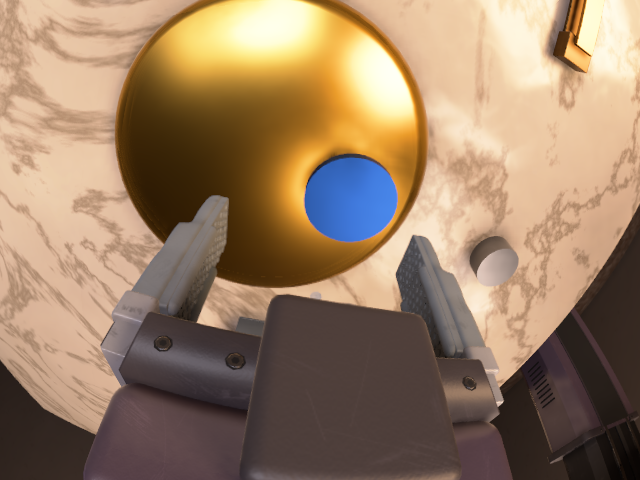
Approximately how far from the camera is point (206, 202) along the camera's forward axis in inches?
5.40

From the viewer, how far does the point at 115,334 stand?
0.07 meters

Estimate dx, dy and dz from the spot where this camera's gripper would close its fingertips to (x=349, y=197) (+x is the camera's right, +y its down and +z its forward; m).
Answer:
(0.022, -0.029, 0.058)

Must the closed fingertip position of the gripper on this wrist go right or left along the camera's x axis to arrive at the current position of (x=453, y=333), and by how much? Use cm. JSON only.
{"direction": "right", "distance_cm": 4.9}

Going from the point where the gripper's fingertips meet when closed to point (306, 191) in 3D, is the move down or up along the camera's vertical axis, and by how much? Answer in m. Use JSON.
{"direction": "up", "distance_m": 0.033}

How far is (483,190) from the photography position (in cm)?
24.7

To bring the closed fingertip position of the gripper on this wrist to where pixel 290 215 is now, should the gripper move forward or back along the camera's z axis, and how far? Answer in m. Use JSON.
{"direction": "forward", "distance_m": 0.079}

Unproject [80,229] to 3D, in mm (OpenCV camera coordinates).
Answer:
(-277, -12, 280)

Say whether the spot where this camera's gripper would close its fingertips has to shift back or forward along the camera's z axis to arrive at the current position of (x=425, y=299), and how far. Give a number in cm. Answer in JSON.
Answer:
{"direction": "back", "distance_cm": 3.2}

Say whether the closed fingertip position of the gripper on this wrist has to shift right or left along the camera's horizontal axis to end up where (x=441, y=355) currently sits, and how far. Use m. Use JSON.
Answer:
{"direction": "right", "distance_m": 0.046}

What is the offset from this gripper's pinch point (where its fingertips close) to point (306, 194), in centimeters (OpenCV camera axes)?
(-0.8, -3.1, 5.8)

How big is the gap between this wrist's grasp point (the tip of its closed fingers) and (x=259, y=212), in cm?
9.3

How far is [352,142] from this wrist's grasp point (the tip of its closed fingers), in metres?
0.08

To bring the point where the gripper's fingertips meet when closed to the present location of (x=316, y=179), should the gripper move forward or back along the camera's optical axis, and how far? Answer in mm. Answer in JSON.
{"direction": "forward", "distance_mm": 51}

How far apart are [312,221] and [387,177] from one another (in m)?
0.06

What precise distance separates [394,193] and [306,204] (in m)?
0.06

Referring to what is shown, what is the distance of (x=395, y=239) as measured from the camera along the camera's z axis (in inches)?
10.95

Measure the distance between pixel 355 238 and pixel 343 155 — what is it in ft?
0.21

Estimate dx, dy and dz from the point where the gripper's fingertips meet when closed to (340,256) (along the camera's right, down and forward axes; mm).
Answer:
(18, 15, 100)

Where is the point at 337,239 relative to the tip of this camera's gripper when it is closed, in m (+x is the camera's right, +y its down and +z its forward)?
(0.015, 0.000, 0.078)
